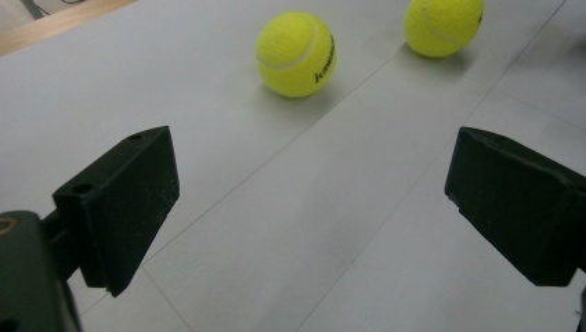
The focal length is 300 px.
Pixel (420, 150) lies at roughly 23 centimeters from the camera.
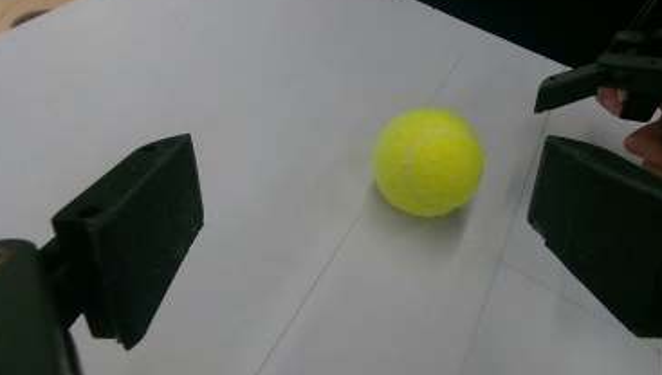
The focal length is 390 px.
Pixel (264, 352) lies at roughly 20 centimeters from the camera.
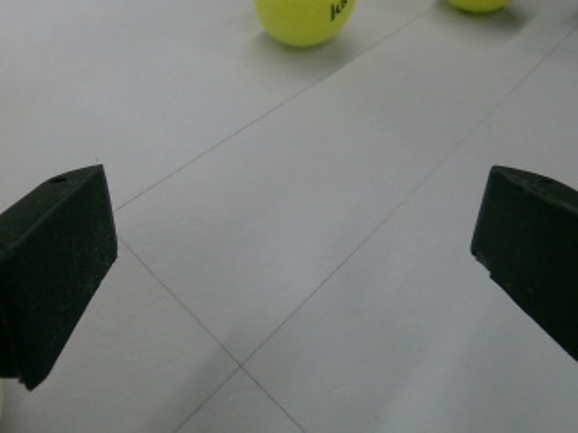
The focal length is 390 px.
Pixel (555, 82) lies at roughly 26 centimeters from the camera.
